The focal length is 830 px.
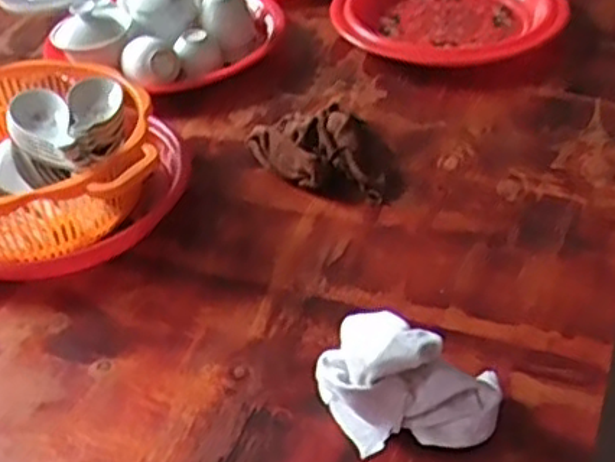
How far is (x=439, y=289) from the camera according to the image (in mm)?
627

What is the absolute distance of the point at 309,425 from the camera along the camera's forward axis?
537mm

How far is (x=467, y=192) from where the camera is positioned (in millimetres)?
715

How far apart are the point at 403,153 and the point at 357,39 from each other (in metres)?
0.18

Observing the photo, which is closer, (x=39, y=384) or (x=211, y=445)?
(x=211, y=445)

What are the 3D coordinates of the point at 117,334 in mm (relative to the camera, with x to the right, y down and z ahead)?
(-140, 76, 617)

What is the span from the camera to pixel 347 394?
20.39 inches

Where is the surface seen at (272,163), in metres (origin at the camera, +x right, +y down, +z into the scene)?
(-0.031, -0.059, 0.749)

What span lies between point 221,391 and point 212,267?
125 millimetres

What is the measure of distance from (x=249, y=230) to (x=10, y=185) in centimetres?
19.9

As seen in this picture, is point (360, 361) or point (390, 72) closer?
point (360, 361)

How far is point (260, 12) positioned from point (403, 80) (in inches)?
7.82

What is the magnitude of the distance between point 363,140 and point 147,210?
0.646ft

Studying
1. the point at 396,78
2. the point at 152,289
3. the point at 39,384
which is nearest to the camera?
the point at 39,384

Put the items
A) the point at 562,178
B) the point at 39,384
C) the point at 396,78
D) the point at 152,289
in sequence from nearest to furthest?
the point at 39,384
the point at 152,289
the point at 562,178
the point at 396,78

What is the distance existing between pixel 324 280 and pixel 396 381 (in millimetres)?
135

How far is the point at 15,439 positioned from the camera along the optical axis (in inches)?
21.57

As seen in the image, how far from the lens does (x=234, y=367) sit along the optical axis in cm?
58.1

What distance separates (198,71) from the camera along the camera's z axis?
88.3cm

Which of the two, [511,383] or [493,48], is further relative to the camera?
[493,48]

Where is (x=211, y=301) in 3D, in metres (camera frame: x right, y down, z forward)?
(-0.073, 0.053, 0.633)

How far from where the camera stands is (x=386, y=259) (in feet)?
2.15

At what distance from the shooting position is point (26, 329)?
0.63 meters
